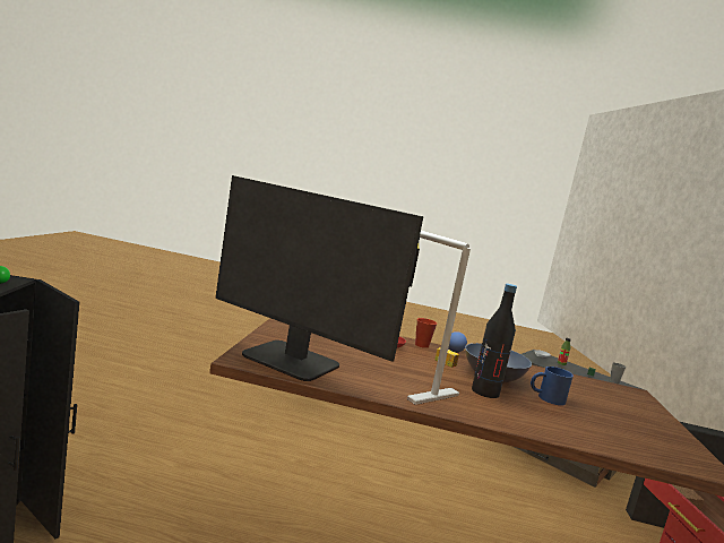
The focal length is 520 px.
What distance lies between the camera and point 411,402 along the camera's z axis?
1251 millimetres

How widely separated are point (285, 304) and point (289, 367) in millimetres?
164

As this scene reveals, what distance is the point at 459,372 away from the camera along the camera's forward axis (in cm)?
152.1

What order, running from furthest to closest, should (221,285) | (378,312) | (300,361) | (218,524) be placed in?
1. (218,524)
2. (221,285)
3. (300,361)
4. (378,312)

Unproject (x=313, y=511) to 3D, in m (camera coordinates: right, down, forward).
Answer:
(-0.197, 0.984, 2.130)

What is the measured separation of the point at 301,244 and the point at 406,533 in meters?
1.41

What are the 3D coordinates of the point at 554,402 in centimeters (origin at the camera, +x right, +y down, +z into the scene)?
(52.2, 35.4, 140.9)

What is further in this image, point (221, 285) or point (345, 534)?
point (345, 534)

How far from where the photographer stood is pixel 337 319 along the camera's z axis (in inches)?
50.77

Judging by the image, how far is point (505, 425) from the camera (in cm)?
121.9

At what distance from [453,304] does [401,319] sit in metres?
0.14

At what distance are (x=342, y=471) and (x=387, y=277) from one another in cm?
155.5

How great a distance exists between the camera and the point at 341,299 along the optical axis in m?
1.28

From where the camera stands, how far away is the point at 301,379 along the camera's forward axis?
4.125ft

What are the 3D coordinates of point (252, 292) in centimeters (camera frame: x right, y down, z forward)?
(-29.5, 5.7, 140.8)

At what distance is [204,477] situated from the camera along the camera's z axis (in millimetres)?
2215

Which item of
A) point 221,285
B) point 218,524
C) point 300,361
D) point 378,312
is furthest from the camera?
point 218,524

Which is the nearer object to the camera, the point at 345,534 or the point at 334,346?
the point at 334,346

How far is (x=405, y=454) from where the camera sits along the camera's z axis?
106.88 inches

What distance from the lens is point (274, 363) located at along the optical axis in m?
1.31

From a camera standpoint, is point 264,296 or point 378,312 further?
point 264,296

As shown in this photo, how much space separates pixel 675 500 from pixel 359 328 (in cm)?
147.8

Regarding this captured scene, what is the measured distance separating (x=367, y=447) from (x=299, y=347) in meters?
1.54
